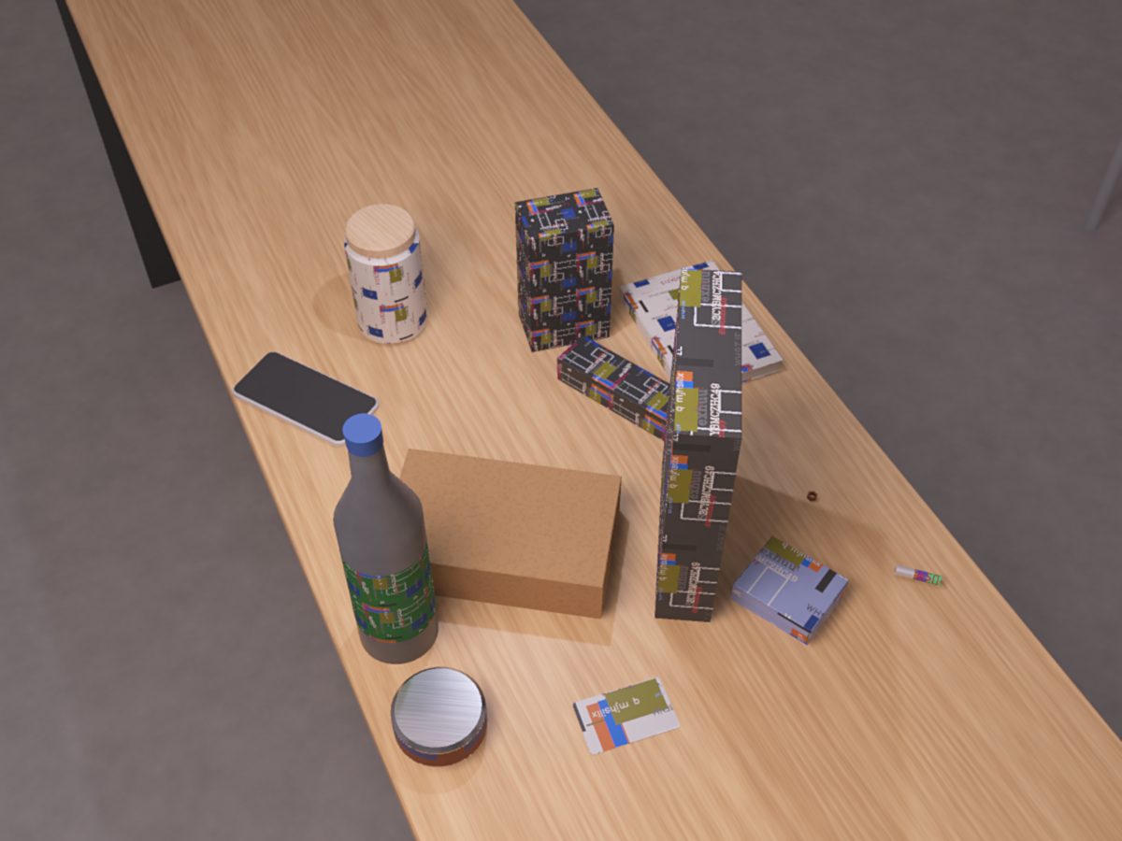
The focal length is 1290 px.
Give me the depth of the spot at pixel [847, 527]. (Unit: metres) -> Measured from the camera, the spot at pixel [847, 527] is 1.3m away.
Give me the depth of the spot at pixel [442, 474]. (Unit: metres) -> Along the camera's viewing axis, the spot at pixel [442, 474] is 1.3m out.
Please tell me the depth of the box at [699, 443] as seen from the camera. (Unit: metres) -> Relative to the camera, the box at [699, 443] sits at a depth of 1.0m.
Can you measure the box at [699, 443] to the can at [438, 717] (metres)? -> The distance separating the box at [699, 443] and the can at [438, 717] is roughly 0.3m.
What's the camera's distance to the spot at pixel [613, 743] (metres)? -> From the viewpoint of this photo, the spot at pixel [613, 743] is 1.2m away.
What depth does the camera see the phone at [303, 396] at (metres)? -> The image puts the phone at [303, 396] at a depth of 1.4m.
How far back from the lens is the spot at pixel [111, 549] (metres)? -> The scene depth at the spot at pixel [111, 549] is 2.2m.
